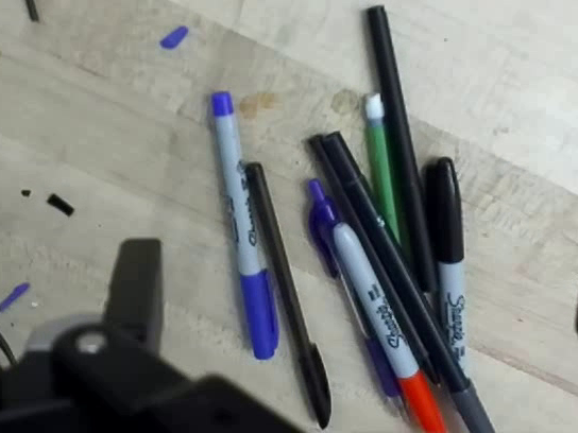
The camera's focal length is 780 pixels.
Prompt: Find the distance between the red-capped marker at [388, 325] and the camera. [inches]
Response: I'd say 14.8 in.

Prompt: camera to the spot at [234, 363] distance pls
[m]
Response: That's 0.408 m.

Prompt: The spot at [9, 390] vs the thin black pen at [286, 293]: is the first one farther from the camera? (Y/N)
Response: N

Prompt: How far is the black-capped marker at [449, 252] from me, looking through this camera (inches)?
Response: Estimated at 14.6 in.

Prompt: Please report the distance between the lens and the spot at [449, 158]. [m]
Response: Around 0.359 m.

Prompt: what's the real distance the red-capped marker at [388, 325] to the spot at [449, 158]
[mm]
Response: roughly 84 mm

